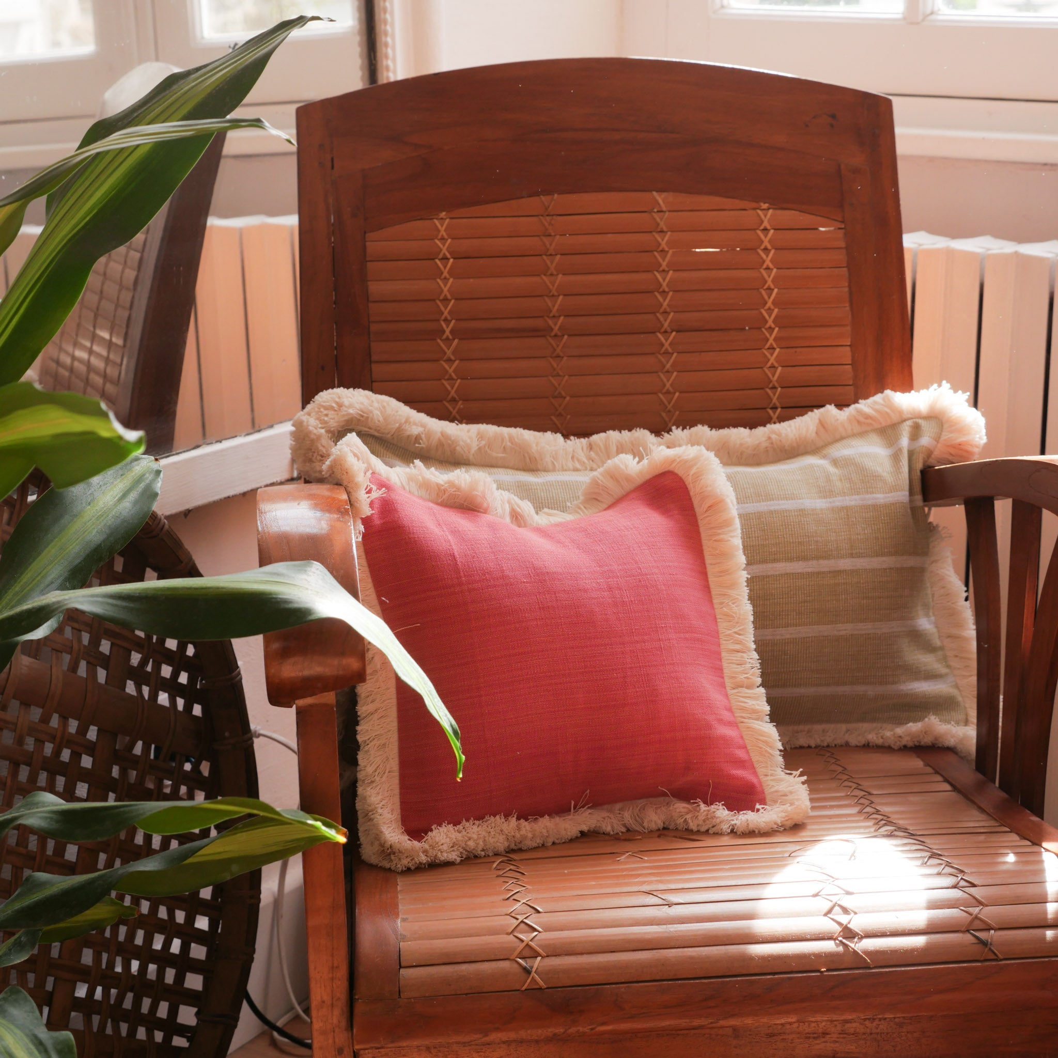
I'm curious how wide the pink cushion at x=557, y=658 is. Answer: 0.32 metres
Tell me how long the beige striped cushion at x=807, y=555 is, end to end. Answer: 0.52 metres
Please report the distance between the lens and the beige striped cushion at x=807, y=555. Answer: 1.38 metres
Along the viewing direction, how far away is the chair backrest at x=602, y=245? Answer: 1.48 metres
